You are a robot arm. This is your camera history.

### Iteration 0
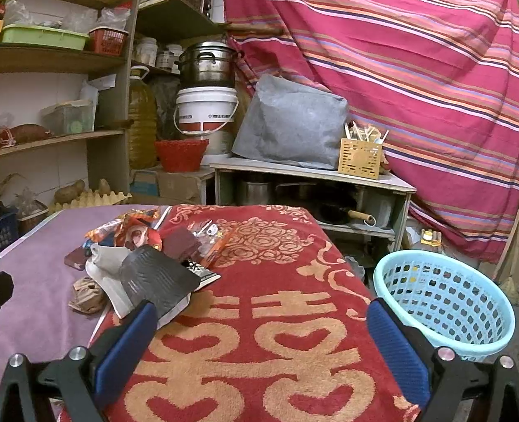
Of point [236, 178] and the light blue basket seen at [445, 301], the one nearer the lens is the light blue basket seen at [445, 301].

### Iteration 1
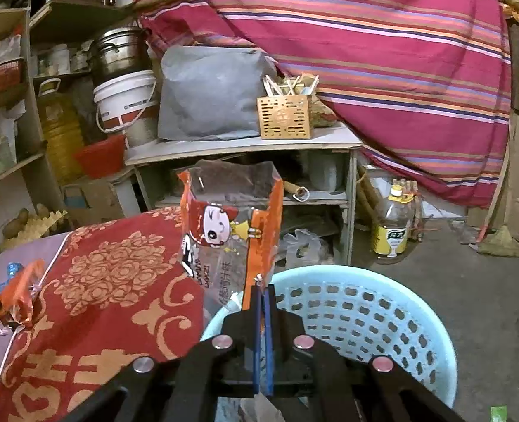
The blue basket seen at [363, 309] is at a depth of 0.288 m.
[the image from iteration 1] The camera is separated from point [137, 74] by 0.868 m.

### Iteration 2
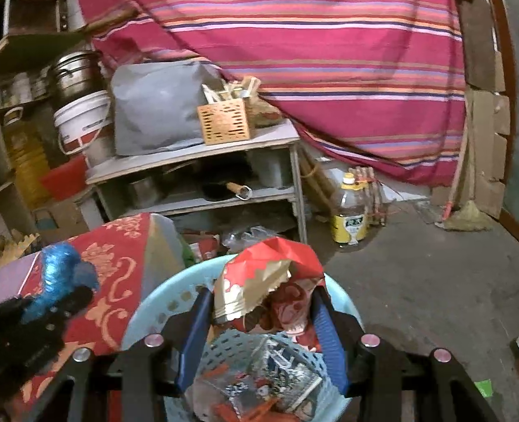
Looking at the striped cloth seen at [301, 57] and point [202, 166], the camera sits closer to the striped cloth seen at [301, 57].

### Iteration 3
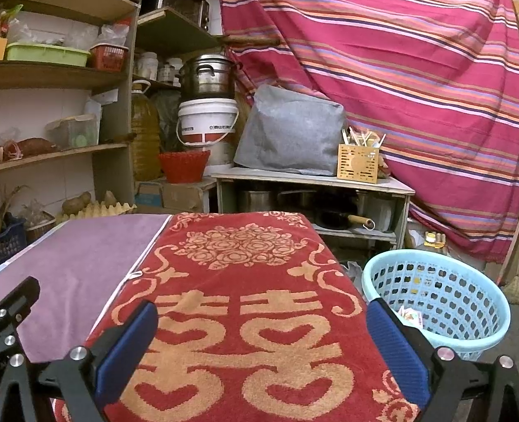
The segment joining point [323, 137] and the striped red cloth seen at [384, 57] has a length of 0.616 m.
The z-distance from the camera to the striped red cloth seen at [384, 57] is 0.989 m.
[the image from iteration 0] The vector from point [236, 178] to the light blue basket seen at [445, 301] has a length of 0.900 m.
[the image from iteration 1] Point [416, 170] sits 1.026 m from the camera.
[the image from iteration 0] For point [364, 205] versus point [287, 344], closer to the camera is point [287, 344].
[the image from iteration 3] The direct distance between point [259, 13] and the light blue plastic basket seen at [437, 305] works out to 1.486 m.
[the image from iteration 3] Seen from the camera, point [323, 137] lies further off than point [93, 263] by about 0.537 m.
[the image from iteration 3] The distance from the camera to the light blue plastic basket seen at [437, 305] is 0.372 m.
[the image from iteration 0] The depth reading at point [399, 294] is 0.404 m.
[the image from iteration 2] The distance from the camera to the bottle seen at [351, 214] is 0.998 m.
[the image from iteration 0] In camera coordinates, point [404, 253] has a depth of 0.386 m.
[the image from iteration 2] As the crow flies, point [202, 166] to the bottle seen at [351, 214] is 0.667 m.
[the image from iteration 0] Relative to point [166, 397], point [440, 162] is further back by 0.870 m.
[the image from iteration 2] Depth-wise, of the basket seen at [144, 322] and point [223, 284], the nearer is point [223, 284].
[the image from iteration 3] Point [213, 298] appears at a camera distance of 0.312 m.
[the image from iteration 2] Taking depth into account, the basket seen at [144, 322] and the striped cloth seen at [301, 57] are 1.038 m apart.
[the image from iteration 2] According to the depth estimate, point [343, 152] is 1.124 m from the camera.
